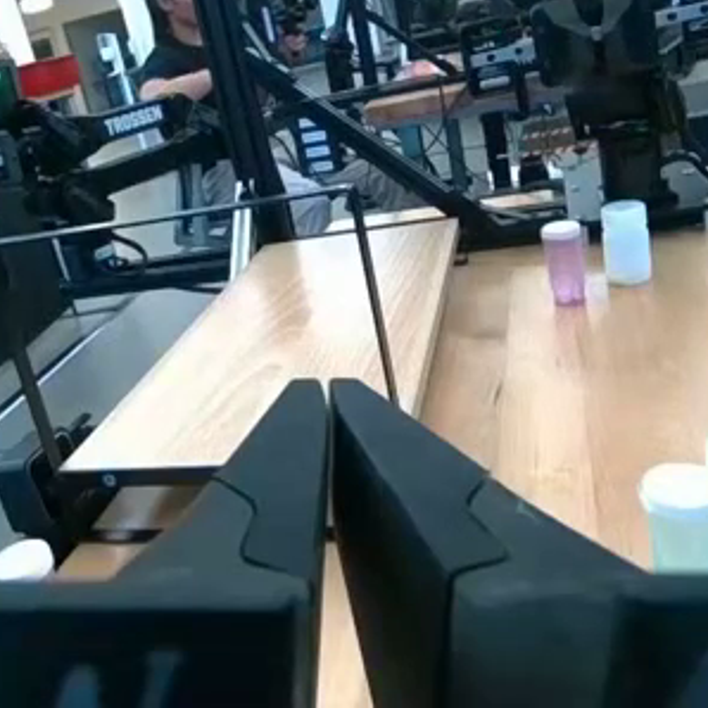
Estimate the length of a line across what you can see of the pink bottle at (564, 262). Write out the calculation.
Actual size ≈ 6.6 cm
Edge pixels: (564, 222), (564, 305)
Apparent size = 305 - 222 = 83 px
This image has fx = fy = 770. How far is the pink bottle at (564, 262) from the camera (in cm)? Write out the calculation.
Depth = focal length × actual size / apparent size = 770 × 6.6 / 83 = 61.2 cm
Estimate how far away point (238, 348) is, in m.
0.55
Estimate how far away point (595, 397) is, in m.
0.47
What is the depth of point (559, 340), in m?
0.55
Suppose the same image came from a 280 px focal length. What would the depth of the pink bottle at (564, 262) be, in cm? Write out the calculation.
Depth = focal length × actual size / apparent size = 280 × 6.6 / 83 = 22.3 cm
